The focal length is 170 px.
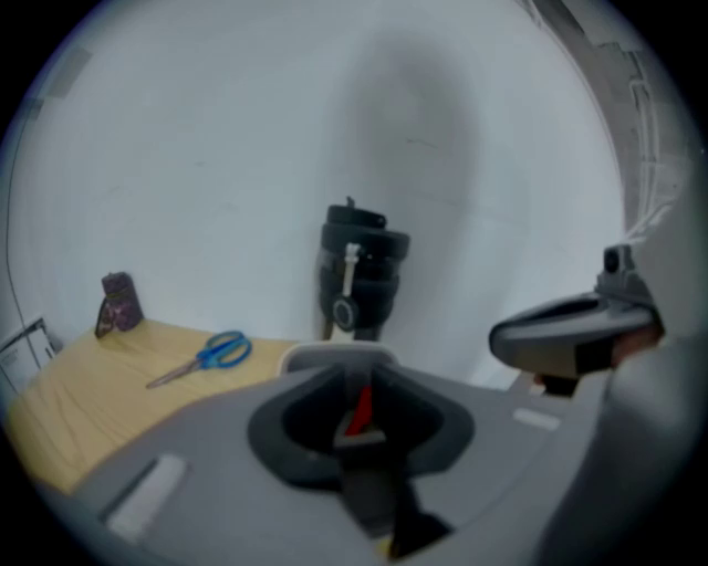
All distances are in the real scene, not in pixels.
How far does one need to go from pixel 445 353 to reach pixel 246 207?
16.71 inches

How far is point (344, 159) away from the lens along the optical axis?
16.9 centimetres

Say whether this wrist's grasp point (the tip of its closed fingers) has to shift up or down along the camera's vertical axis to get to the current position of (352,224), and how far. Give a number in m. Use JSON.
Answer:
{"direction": "up", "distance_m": 0.103}

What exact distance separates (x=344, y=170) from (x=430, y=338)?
0.304 meters

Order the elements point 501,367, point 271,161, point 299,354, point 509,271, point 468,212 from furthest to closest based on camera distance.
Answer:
1. point 501,367
2. point 509,271
3. point 468,212
4. point 271,161
5. point 299,354

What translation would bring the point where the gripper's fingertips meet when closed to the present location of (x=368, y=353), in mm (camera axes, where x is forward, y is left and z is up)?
(22, -4, -5)

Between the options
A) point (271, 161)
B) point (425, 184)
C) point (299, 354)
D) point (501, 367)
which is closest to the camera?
point (299, 354)

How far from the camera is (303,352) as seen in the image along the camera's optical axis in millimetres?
120

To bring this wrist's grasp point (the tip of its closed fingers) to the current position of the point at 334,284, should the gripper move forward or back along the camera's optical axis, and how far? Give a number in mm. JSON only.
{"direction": "forward", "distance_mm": 32}

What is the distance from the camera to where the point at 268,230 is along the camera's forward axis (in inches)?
7.24

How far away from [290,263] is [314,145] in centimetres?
14.6

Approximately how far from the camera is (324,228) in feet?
0.459

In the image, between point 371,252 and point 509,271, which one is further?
point 509,271

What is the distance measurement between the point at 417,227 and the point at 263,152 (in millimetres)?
214

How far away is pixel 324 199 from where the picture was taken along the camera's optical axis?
0.599 feet

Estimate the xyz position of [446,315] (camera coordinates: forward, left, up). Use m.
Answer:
(0.274, -0.164, -0.059)

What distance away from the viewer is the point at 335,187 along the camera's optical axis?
0.589 ft

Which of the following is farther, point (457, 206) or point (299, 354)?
point (457, 206)

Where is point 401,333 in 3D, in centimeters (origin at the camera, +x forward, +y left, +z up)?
(27.0, -7.8, -8.6)

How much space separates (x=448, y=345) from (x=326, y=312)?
28.3 cm

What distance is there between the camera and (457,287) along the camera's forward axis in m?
0.257

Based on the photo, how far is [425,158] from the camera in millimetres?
180

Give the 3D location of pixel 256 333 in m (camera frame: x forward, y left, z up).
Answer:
(0.230, 0.152, -0.078)

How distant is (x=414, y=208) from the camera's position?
20.1 cm

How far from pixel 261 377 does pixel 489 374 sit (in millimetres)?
607

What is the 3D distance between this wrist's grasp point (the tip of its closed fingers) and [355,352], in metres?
0.021
